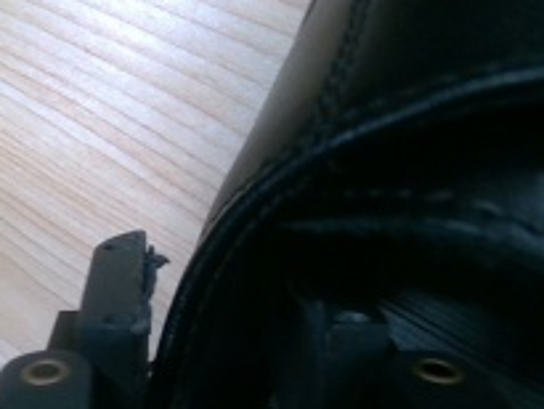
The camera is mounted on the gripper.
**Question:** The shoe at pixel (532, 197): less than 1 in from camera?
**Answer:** No.

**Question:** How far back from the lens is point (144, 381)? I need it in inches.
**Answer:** Approx. 3.1 in.

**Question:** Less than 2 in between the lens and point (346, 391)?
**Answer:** No.

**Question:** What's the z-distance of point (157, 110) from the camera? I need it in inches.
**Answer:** Approx. 6.5 in.

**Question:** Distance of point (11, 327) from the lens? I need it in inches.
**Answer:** Approx. 6.2 in.

